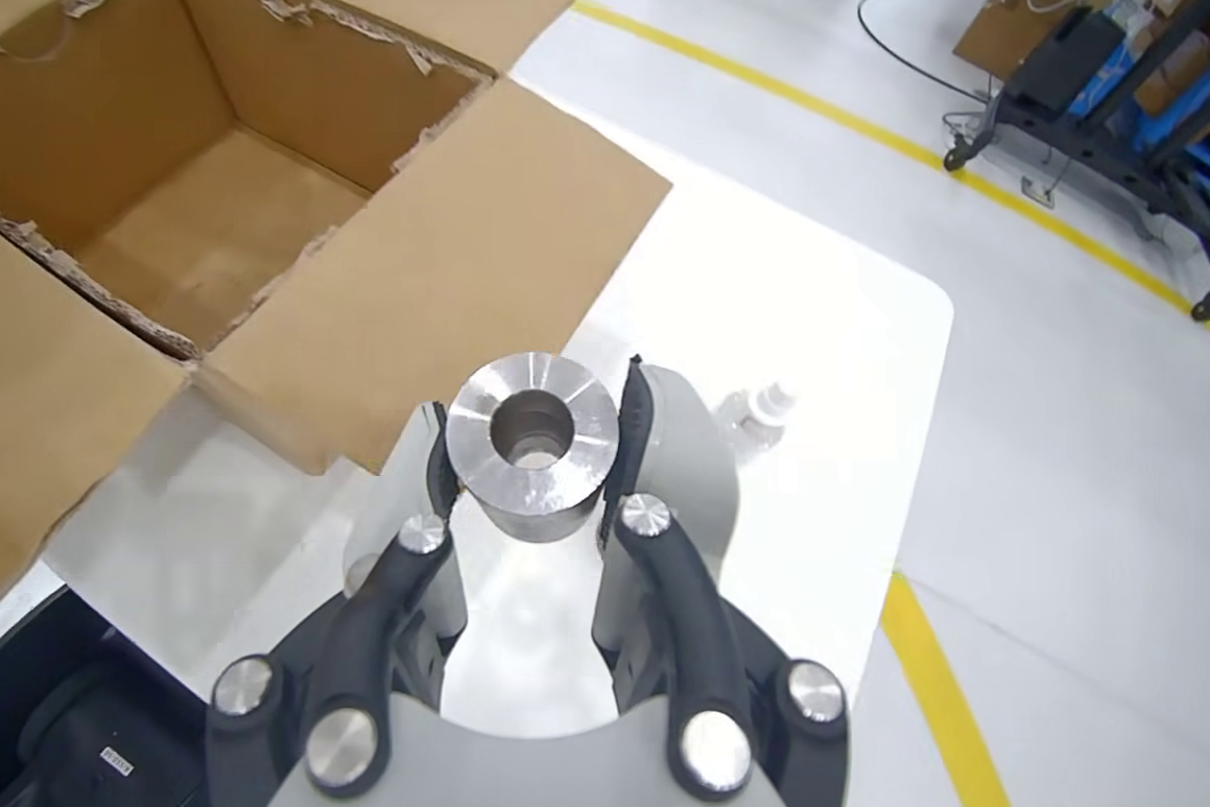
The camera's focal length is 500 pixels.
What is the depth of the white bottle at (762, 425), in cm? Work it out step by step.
Physical span ≈ 3.7 cm
Edge pixels: (744, 389), (773, 446)
Apparent span = √((773 - 744)² + (446 - 389)²) = 64 px
Depth = focal length · physical span / apparent span = 500 · 3.7 / 64 = 28.9 cm
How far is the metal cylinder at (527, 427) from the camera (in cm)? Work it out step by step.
Physical span ≈ 4.0 cm
Edge pixels: (480, 369), (592, 508)
Apparent span = √((592 - 480)² + (508 - 369)²) = 179 px
Depth = focal length · physical span / apparent span = 500 · 4.0 / 179 = 11.2 cm
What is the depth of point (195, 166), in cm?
43.8
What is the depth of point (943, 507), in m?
1.039
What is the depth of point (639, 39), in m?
1.726
